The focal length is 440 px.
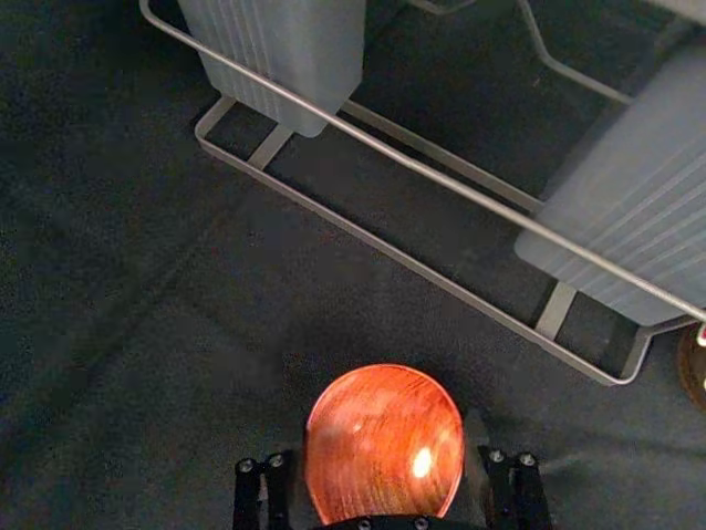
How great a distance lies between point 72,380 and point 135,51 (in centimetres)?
18.6

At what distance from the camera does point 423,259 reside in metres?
0.218

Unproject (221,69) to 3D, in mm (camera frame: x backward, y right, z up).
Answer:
(-178, -54, 81)

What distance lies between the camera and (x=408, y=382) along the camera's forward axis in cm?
17.5

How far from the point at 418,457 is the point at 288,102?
151mm

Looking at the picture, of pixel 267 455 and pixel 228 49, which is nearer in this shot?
pixel 228 49

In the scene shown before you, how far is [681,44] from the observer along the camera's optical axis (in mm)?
87

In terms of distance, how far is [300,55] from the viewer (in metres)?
0.145

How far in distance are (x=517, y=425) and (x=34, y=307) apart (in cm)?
23.5

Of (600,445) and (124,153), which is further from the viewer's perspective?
(124,153)

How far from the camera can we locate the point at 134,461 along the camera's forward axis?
0.193m

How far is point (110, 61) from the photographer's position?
0.820 feet

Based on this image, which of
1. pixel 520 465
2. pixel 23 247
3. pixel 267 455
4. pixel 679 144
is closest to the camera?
pixel 679 144

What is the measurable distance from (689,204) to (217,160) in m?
0.204

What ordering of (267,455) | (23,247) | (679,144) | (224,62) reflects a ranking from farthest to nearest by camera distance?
(23,247), (267,455), (224,62), (679,144)

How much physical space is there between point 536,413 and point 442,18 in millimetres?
238

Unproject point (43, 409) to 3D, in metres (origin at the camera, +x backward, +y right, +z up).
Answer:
(-0.198, -0.142, -0.067)

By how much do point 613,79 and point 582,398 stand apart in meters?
0.197

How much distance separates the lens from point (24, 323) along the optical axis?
207 mm

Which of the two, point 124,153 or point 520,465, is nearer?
point 520,465

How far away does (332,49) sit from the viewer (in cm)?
15.2

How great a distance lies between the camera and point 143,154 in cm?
23.3

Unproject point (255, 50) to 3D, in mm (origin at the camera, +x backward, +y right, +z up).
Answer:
(-156, -35, 77)
